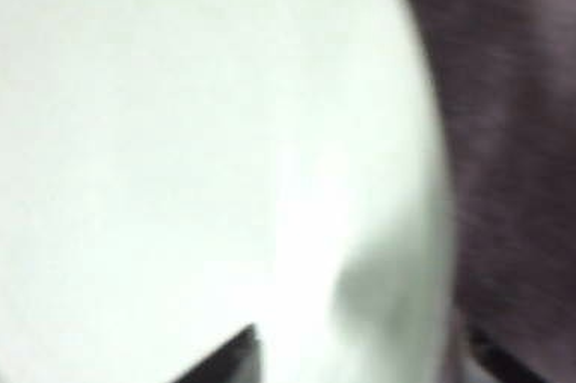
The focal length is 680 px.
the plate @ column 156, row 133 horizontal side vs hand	left
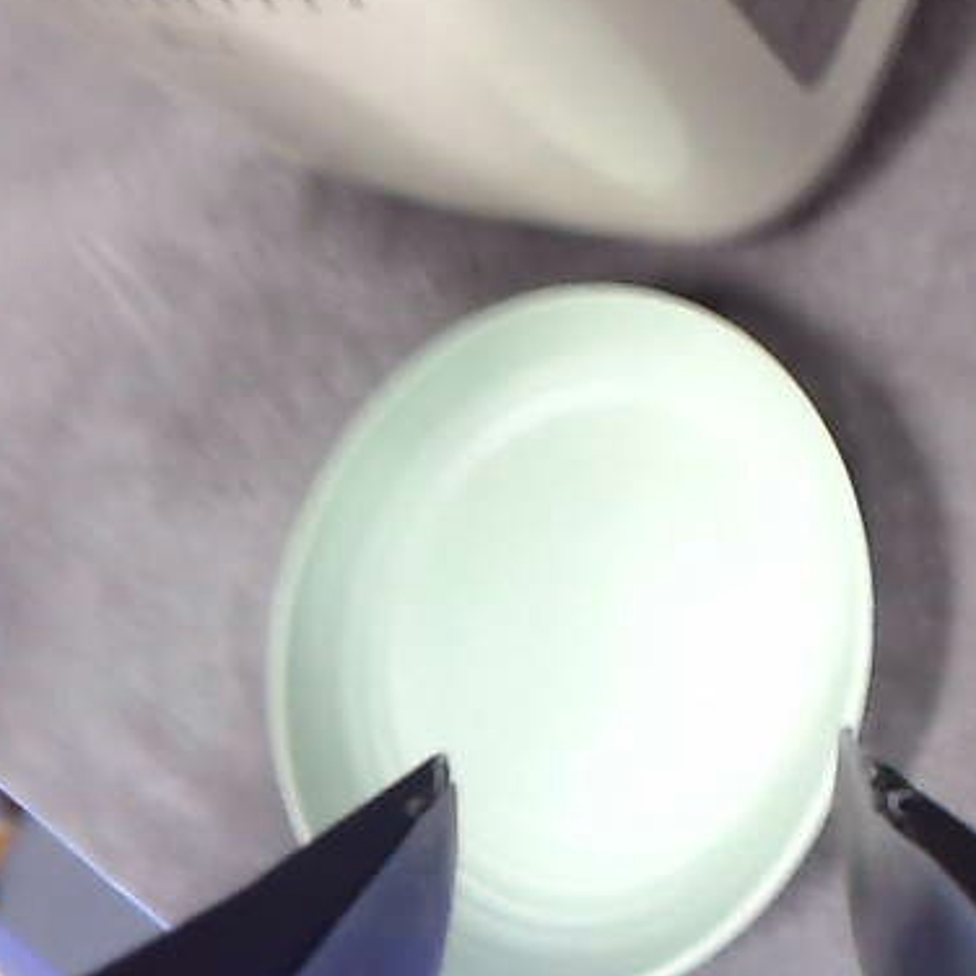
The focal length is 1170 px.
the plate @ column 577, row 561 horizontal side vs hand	left
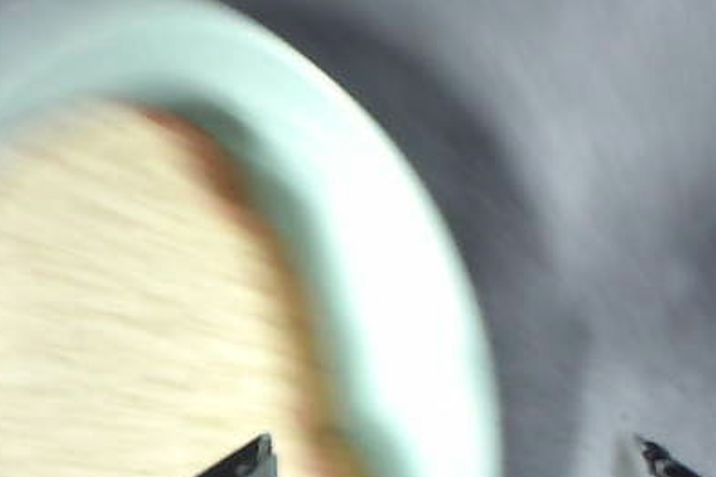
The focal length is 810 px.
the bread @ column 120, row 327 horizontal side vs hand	left
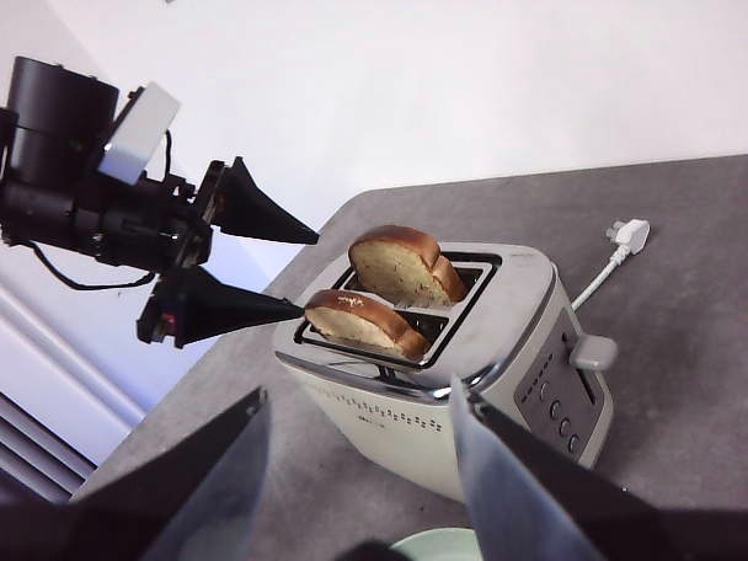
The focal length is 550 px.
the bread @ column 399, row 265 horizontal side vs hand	right
